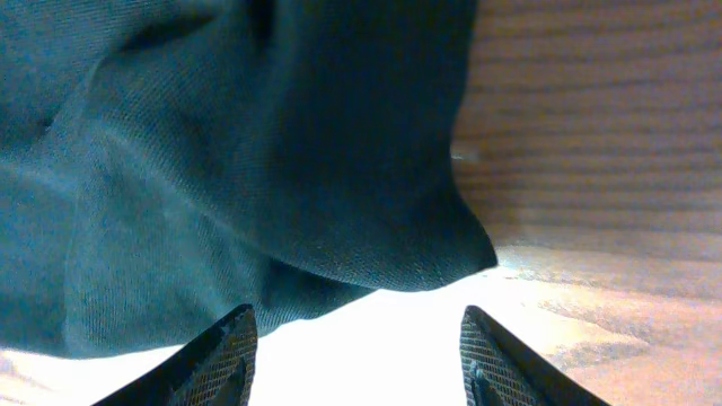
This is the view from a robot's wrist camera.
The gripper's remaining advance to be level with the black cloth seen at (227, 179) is 0.8 inches.
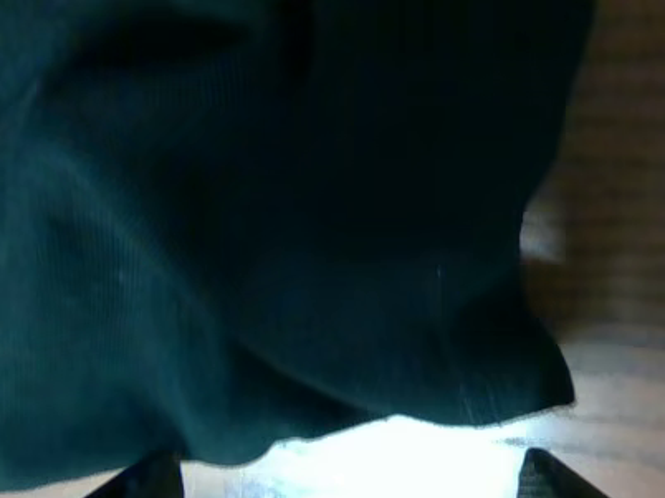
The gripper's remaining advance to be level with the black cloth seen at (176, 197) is 0.7 inches.
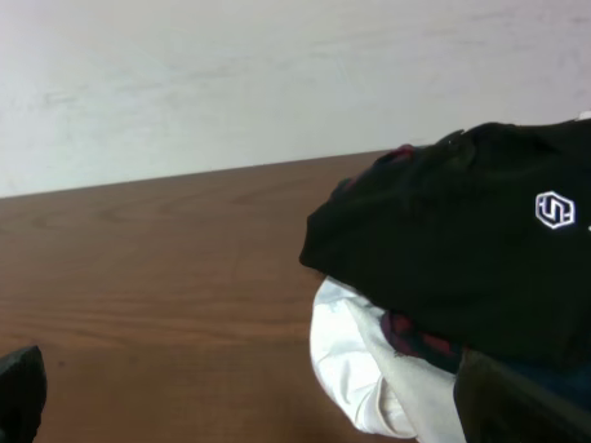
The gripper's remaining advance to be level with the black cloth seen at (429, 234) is 6.8 inches.
